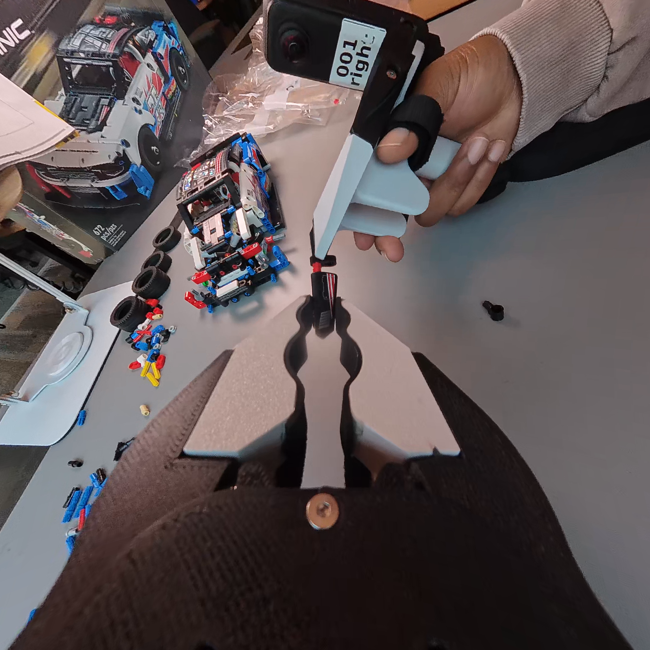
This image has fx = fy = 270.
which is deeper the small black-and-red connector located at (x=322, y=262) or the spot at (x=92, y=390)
the spot at (x=92, y=390)
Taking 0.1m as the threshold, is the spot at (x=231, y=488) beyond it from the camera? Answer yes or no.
no
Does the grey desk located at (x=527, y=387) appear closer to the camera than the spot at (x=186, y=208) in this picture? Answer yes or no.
yes
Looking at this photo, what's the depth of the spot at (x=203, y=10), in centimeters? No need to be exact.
roughly 211cm
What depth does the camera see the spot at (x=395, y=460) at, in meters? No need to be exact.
roughly 0.06m
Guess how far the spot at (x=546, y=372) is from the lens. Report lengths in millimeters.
roughly 156mm
